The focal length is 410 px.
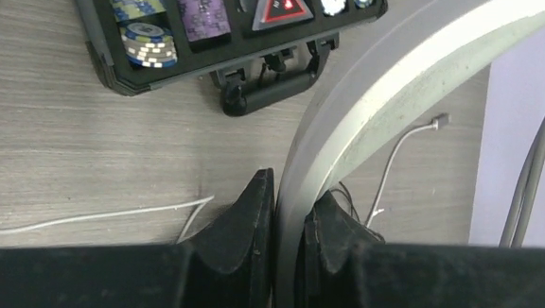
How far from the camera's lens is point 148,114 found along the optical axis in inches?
15.02

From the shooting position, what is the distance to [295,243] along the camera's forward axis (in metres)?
0.10

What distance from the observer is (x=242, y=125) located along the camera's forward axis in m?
0.44

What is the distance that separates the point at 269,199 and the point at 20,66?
0.952ft

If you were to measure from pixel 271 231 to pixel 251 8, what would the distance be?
1.032 ft

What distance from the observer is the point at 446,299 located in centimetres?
3.1

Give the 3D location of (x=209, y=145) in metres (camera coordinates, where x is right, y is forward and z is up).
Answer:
(-0.064, 0.423, 0.009)

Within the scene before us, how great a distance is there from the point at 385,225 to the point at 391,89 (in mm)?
558

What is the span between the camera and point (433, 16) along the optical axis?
8.3 cm

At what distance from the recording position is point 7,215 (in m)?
0.33

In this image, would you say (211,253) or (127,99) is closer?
(211,253)

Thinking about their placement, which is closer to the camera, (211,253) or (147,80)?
(211,253)

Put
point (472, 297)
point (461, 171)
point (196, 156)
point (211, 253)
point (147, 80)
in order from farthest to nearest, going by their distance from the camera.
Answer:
point (461, 171), point (196, 156), point (147, 80), point (211, 253), point (472, 297)

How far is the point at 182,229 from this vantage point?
0.42 meters

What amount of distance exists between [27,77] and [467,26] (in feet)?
1.10

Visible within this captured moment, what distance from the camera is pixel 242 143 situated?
446 millimetres

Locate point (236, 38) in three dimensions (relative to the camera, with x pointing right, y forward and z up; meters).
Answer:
(-0.033, 0.365, 0.105)

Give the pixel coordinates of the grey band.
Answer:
[422, 42]
